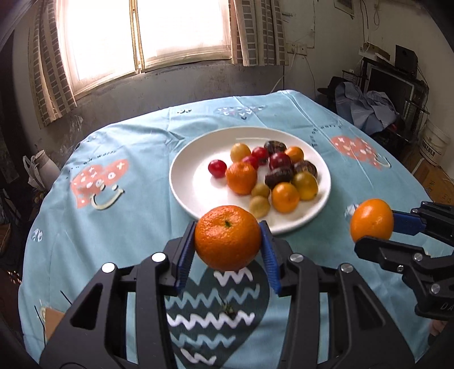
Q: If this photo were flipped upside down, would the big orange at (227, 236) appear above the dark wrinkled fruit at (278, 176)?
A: yes
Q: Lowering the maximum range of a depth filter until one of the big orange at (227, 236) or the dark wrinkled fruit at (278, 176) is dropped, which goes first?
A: the dark wrinkled fruit
